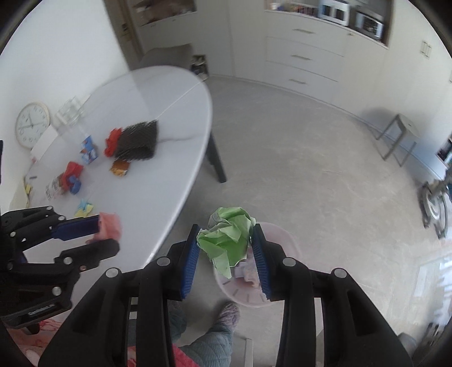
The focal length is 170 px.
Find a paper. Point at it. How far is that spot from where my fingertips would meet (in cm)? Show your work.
Where the fingertips would meet: at (226, 234), depth ~ 12.9 cm
Paper: at (225, 241), depth ~ 10.4 cm
Forward = object depth - fingertip depth = 10.4 - 12.9 = -2.5 cm
Right of the fingertips ~ -0.1 cm
Down from the fingertips ~ -0.2 cm
Straight-line distance = sqrt(forward**2 + right**2 + down**2) = sqrt((-2.5)**2 + (-0.1)**2 + (-0.2)**2) = 2.5 cm
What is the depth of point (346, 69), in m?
1.071
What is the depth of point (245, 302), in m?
0.410
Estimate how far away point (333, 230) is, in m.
0.949
